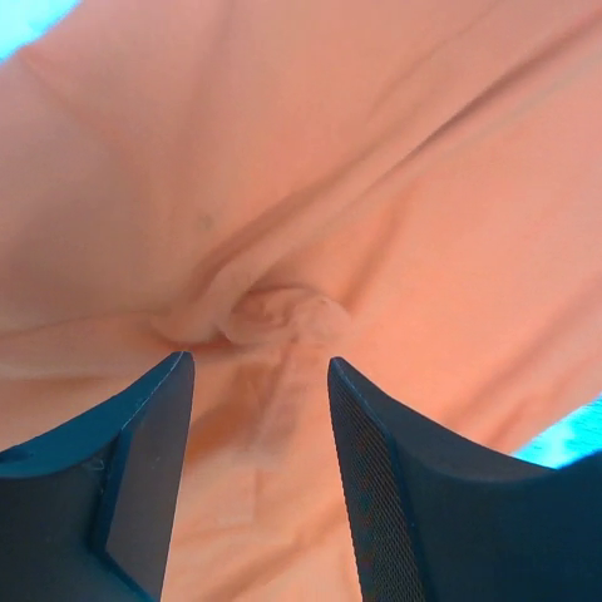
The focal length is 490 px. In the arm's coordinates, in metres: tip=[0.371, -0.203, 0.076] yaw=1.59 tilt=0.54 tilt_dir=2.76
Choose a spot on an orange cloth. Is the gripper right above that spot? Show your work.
Orange cloth: pixel (417, 188)
Spot straight below the gripper: (224, 292)
Offset right in the image ≈ 0.083 m
Offset up in the image ≈ 0.040 m
Image right, in the arm's axes = (cos(yaw), sin(yaw)) = (cos(1.59), sin(1.59)) = (-0.019, 1.000)
Image up, in the arm's axes = (-sin(yaw), cos(yaw)) = (-1.000, -0.019)
Move = offset right × image right + offset up × image up = 0.083 × (-0.019, 1.000) + 0.040 × (-1.000, -0.019) = (-0.042, 0.082) m
Target = tip + move = (0.371, -0.203) + (-0.042, 0.082) = (0.329, -0.121) m
Distance to move = √((-0.042)² + 0.082²) = 0.092 m
Lined up (within 0.02 m)? 0.092 ≥ 0.02, so no
